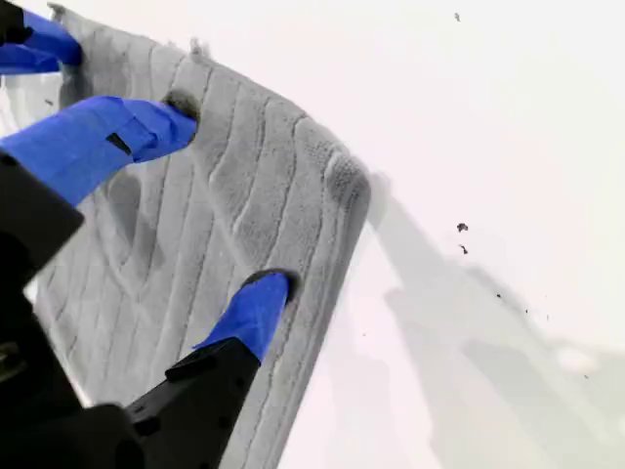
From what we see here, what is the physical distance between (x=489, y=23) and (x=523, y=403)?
131mm

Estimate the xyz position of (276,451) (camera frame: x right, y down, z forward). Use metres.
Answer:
(-0.022, 0.121, 0.246)

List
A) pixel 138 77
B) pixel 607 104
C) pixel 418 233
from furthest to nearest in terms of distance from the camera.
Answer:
pixel 138 77, pixel 418 233, pixel 607 104

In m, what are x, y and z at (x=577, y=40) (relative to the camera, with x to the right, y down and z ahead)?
(0.079, -0.058, 0.134)

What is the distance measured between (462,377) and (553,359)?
0.112ft

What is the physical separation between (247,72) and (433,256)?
0.129 m

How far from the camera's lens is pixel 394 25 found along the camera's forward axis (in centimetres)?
17.1

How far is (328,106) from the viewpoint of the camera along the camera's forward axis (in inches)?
7.80

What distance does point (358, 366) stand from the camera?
0.202 m

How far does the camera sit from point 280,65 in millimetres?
210

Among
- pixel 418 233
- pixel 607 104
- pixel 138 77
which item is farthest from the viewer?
pixel 138 77

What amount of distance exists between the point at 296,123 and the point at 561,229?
115mm

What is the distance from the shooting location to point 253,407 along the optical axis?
0.830 ft

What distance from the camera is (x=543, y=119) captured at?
0.471ft

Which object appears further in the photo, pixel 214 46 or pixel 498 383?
pixel 214 46

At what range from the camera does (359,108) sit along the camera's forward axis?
0.622 ft

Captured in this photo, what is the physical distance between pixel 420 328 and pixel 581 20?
0.120 meters

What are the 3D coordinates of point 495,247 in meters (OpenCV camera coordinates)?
(0.065, 0.005, 0.160)

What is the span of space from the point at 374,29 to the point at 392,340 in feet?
0.420

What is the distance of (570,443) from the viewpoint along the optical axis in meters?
0.147

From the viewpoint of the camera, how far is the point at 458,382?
17.2 centimetres

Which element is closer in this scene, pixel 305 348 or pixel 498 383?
pixel 498 383

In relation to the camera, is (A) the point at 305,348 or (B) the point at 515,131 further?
(A) the point at 305,348
